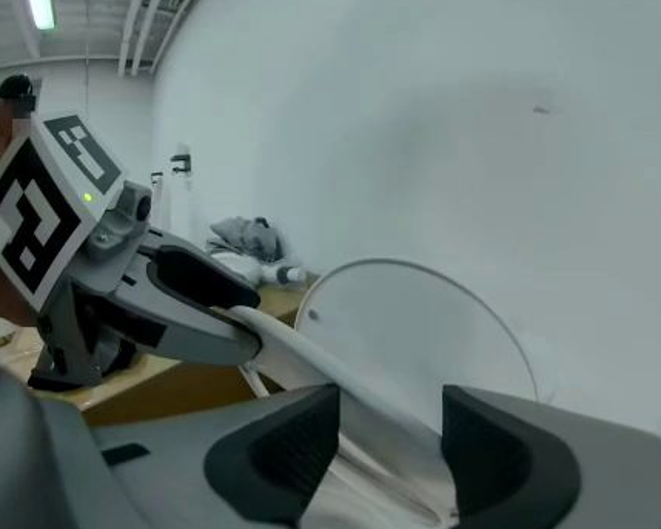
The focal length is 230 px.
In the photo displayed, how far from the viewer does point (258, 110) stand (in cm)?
73.7

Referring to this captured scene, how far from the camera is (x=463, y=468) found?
6.6 centimetres

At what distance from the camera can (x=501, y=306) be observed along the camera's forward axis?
0.336 m

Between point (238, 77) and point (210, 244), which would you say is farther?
point (238, 77)

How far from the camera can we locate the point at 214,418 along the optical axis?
0.069m

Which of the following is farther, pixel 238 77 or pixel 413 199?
pixel 238 77

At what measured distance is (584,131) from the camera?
0.602 ft

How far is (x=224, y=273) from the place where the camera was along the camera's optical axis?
201 millimetres

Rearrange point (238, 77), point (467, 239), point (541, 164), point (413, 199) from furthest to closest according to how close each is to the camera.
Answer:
point (238, 77) > point (413, 199) > point (467, 239) > point (541, 164)

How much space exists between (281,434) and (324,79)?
26.74 inches

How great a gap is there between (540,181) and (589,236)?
118 millimetres

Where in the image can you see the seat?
[341,387]

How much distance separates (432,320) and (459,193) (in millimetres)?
263

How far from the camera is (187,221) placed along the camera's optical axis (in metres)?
1.624

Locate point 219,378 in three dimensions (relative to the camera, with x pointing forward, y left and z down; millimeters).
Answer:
(398, 210, 203)

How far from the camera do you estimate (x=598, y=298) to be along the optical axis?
21.1 cm

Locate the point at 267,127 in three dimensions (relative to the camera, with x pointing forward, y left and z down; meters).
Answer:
(0.712, 0.221, -0.442)

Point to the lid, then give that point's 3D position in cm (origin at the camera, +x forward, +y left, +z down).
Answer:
[416,335], at (22.2, -8.7, 7.4)

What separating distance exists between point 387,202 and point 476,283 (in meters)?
0.241
